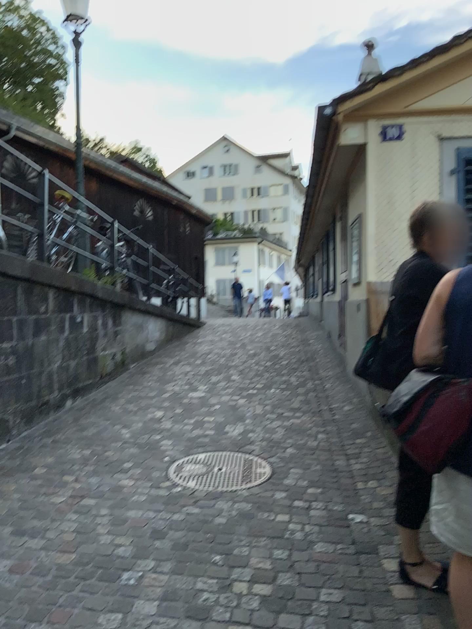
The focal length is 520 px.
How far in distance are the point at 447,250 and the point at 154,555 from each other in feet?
6.49

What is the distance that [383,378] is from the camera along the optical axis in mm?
2373

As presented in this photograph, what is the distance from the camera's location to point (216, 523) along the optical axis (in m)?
2.89

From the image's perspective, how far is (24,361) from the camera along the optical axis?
15.1 feet

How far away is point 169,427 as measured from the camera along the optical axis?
4.68 metres

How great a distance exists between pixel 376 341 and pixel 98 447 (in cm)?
268

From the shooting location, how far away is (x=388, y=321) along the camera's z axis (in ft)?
7.48

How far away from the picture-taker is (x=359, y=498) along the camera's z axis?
323cm

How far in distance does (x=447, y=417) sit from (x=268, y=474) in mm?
2228

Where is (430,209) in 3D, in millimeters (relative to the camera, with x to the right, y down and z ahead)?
(834, -422, 2232)

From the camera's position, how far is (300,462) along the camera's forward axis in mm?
3857

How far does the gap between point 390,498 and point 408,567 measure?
2.96ft

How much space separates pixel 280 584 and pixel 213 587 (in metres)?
0.29

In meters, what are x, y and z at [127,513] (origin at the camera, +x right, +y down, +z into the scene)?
(-0.62, 1.18, 3.00)

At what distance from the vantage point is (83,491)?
3.31m

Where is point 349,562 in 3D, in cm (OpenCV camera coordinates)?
(55, 122, 250)

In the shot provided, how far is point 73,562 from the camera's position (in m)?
2.48
